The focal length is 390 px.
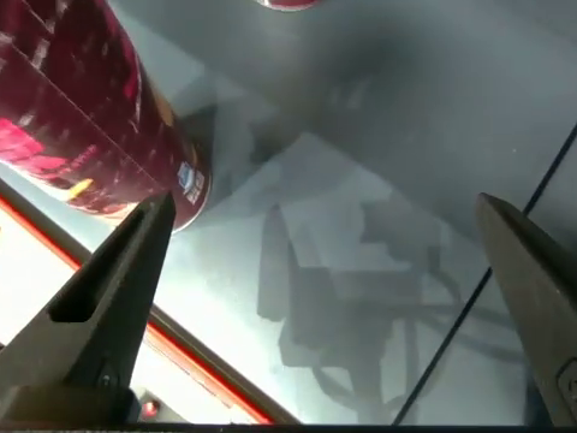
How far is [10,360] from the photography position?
0.068 meters

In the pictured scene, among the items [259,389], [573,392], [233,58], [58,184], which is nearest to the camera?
[573,392]

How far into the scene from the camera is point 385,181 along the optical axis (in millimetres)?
249

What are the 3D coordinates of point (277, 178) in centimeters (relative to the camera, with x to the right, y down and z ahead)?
(-0.7, -2.4, 25.0)

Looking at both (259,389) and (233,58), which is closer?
(259,389)

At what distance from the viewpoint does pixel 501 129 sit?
25.9 centimetres

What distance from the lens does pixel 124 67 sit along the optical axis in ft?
0.419

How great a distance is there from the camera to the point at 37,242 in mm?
242

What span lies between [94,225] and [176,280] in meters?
0.062

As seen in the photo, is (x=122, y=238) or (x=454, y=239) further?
(x=454, y=239)

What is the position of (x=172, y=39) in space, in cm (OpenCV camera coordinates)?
(-8.1, -12.5, 27.8)

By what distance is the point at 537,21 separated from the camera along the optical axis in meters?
0.263

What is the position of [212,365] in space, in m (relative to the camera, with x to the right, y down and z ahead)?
(-0.042, 0.082, 0.219)

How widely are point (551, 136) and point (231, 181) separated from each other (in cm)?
21.5

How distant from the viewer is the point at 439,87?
0.269 m

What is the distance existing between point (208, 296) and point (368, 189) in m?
0.117

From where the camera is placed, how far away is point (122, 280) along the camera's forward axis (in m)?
0.086

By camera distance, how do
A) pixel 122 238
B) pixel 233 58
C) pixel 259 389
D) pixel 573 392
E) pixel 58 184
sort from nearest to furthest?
1. pixel 573 392
2. pixel 122 238
3. pixel 58 184
4. pixel 259 389
5. pixel 233 58

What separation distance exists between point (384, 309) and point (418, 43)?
0.623 ft

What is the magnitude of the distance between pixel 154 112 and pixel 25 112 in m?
0.055

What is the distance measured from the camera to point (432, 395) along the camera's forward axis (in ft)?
0.698

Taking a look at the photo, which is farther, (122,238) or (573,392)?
(122,238)

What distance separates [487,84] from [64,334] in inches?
11.42
